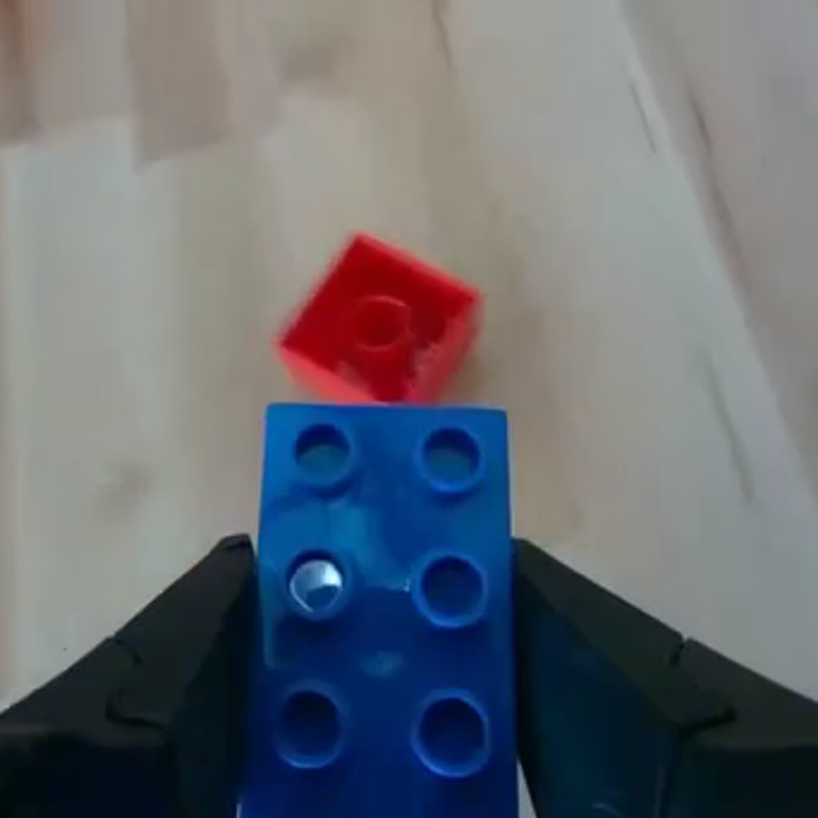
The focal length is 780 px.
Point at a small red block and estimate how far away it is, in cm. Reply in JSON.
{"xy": [374, 316], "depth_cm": 16.3}
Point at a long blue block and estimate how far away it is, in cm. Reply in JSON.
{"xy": [386, 596], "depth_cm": 9.0}
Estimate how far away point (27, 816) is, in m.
0.036
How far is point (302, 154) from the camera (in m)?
0.204
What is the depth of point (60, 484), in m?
0.188
